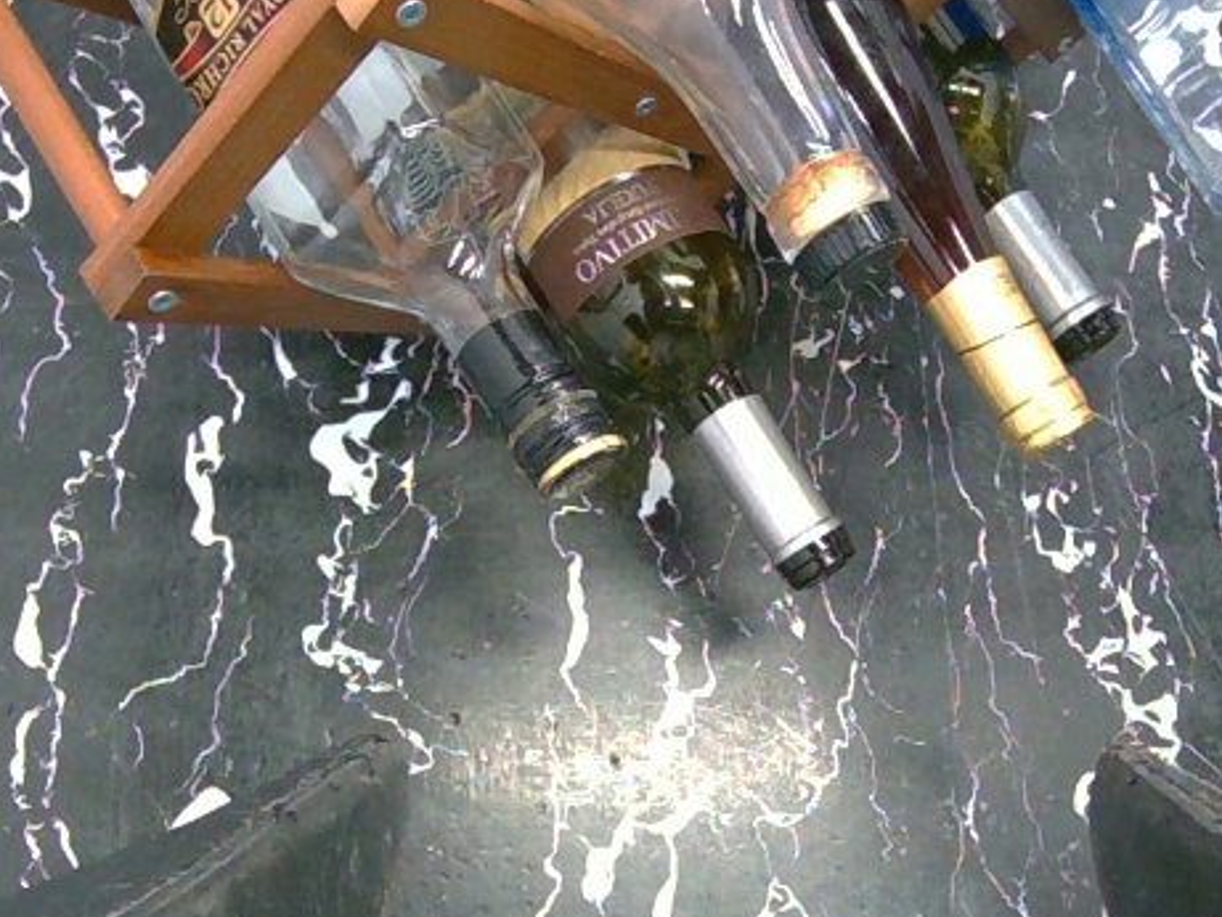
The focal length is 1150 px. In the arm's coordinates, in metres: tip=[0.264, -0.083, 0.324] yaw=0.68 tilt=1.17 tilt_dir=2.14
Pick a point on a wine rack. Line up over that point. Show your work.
Wine rack: at (155, 274)
Where the gripper would land: (548, 888)
Error right in the picture ≈ -0.121 m
Error up in the picture ≈ 0.142 m
Picture right, in the arm's axes = (cos(yaw), sin(yaw)) = (cos(0.68), sin(0.68)) = (0.778, 0.629)
Picture up, in the arm's axes = (-sin(yaw), cos(yaw)) = (-0.629, 0.778)
Move = error right * picture right + error up * picture up = -0.121 * (0.778, 0.629) + 0.142 * (-0.629, 0.778) = (-0.183, 0.034) m
Target = tip + move = (0.264, -0.083) + (-0.183, 0.034) = (0.081, -0.049) m
Distance to move = sqrt((-0.183)^2 + 0.034^2) = 0.186 m
Lined up before the move (within 0.02 m)? 0.186 >= 0.02, so no
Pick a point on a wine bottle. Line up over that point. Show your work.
Wine bottle: at (640, 266)
Where the gripper would land: (548, 888)
Error right in the picture ≈ 0.012 m
Error up in the picture ≈ 0.205 m
Picture right, in the arm's axes = (cos(yaw), sin(yaw)) = (cos(0.68), sin(0.68)) = (0.778, 0.629)
Picture up, in the arm's axes = (-sin(yaw), cos(yaw)) = (-0.629, 0.778)
Move = error right * picture right + error up * picture up = 0.012 * (0.778, 0.629) + 0.205 * (-0.629, 0.778) = (-0.120, 0.167) m
Target = tip + move = (0.264, -0.083) + (-0.120, 0.167) = (0.144, 0.084) m
Distance to move = sqrt((-0.120)^2 + 0.167^2) = 0.206 m
Lined up before the move (within 0.02 m)? 0.206 >= 0.02, so no
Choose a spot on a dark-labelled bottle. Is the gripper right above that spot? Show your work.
Dark-labelled bottle: at (390, 200)
Where the gripper would land: (548, 888)
Error right in the picture ≈ -0.066 m
Error up in the picture ≈ 0.176 m
Picture right, in the arm's axes = (cos(yaw), sin(yaw)) = (cos(0.68), sin(0.68)) = (0.778, 0.629)
Picture up, in the arm's axes = (-sin(yaw), cos(yaw)) = (-0.629, 0.778)
Move = error right * picture right + error up * picture up = -0.066 * (0.778, 0.629) + 0.176 * (-0.629, 0.778) = (-0.162, 0.095) m
Target = tip + move = (0.264, -0.083) + (-0.162, 0.095) = (0.102, 0.012) m
Distance to move = sqrt((-0.162)^2 + 0.095^2) = 0.188 m
Lined up (within 0.02 m)? 0.188 >= 0.02, so no
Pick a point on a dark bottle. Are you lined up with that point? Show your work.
Dark bottle: at (976, 67)
Where the gripper would land: (548, 888)
Error right in the picture ≈ 0.142 m
Error up in the picture ≈ 0.314 m
Picture right, in the arm's axes = (cos(yaw), sin(yaw)) = (cos(0.68), sin(0.68)) = (0.778, 0.629)
Picture up, in the arm's axes = (-sin(yaw), cos(yaw)) = (-0.629, 0.778)
Move = error right * picture right + error up * picture up = 0.142 * (0.778, 0.629) + 0.314 * (-0.629, 0.778) = (-0.087, 0.334) m
Target = tip + move = (0.264, -0.083) + (-0.087, 0.334) = (0.177, 0.251) m
Distance to move = sqrt((-0.087)^2 + 0.334^2) = 0.345 m
Lined up (within 0.02 m)? 0.345 >= 0.02, so no
